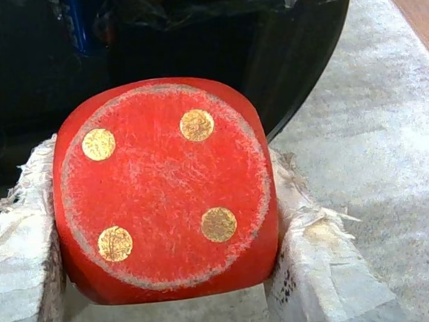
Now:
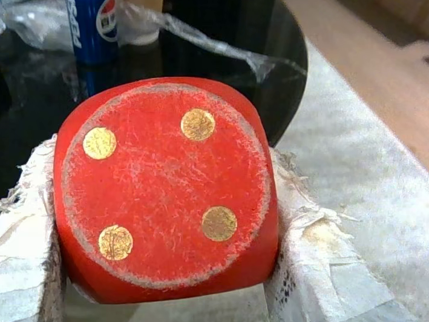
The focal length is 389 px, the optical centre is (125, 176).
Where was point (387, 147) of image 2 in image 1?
[416, 63]
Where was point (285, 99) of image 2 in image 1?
[322, 30]
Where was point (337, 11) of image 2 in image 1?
out of view
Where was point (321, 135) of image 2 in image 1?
[343, 50]
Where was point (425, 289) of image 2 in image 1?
out of view
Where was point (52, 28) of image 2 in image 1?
out of view
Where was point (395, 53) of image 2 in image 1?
out of view
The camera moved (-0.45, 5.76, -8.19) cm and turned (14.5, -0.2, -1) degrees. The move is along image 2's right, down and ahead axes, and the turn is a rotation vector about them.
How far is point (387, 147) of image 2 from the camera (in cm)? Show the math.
Match in image 1: (416, 63)
Lens distortion: too large to triangulate
Depth ≈ 101.3 cm
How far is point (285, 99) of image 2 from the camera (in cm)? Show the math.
Match in image 1: (322, 30)
Lens distortion: small
Without the rotation = (322, 30) rotated by (-14.5, 0.2, 1) degrees = (314, 138)
Parallax in y = 138 - 99 = 39 px
Pixels from centre = 138 - 176 = -38 px
Depth = (focal length * move down - pixels from centre * move ahead) / parallax = (389 * 5.76 - (-38) * (-8.19)) / 39 = (2240.64 - 311.22) / 39 = 1929.42 / 39 = 49.5 cm
